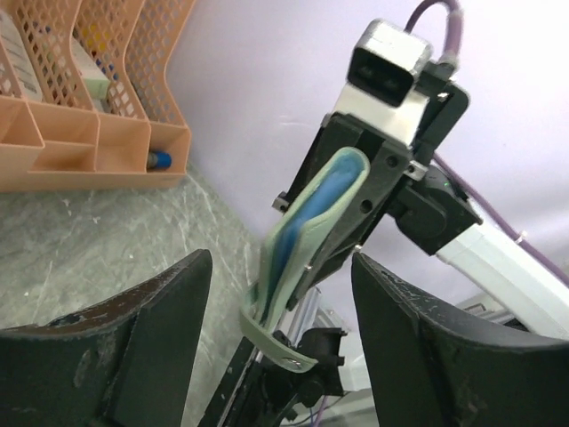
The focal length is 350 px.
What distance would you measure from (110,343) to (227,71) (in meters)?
0.65

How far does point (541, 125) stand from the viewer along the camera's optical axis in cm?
55.4

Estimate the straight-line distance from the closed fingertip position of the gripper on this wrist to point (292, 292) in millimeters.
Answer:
55

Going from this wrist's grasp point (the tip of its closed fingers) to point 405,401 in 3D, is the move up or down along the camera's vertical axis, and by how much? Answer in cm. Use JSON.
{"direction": "down", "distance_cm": 2.7}

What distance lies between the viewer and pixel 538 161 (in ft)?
1.90

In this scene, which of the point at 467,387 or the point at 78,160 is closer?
the point at 467,387

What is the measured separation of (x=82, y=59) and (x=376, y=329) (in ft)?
1.91

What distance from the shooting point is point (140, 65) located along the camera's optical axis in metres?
0.61

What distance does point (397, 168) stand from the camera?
22.0cm

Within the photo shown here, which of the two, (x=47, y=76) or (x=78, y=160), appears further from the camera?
(x=47, y=76)

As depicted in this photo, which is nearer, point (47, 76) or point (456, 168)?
point (47, 76)

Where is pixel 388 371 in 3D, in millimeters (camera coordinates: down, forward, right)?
(44, 99, 30)

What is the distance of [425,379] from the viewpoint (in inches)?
2.88

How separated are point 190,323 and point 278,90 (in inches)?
22.65

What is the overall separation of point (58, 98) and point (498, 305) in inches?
33.48

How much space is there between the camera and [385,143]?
22.0 centimetres

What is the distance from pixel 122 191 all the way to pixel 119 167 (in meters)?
0.04

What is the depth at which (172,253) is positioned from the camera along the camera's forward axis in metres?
0.54

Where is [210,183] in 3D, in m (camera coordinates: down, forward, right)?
(-0.064, 0.700, -0.147)

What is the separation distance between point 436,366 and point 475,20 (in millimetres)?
597

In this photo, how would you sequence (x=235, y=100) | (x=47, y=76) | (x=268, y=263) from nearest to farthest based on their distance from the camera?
(x=268, y=263), (x=47, y=76), (x=235, y=100)

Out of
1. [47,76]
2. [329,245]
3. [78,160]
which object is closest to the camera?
[329,245]

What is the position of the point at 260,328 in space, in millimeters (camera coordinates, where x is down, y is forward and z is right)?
(55, 168, -11)

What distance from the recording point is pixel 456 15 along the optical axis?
227 millimetres

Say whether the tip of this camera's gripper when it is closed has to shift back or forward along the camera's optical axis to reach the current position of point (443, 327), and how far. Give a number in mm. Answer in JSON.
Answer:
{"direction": "back", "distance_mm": 78}

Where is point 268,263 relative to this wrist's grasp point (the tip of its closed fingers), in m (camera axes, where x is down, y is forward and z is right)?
(0.002, 0.004, -0.008)

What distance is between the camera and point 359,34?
55.7 cm
